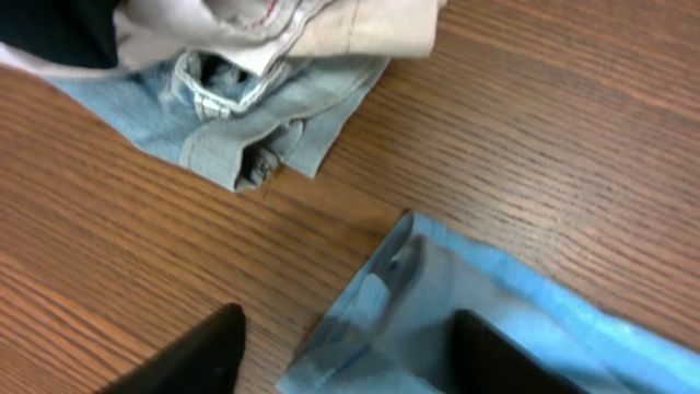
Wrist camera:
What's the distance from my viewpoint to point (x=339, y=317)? 171 millimetres
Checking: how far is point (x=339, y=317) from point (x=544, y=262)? 98 millimetres
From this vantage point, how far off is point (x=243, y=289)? 181 millimetres
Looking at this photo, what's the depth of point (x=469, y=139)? 166 millimetres
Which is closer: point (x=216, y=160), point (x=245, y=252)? point (x=216, y=160)
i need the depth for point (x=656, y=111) 154 millimetres
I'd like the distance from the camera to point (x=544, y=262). 160 millimetres
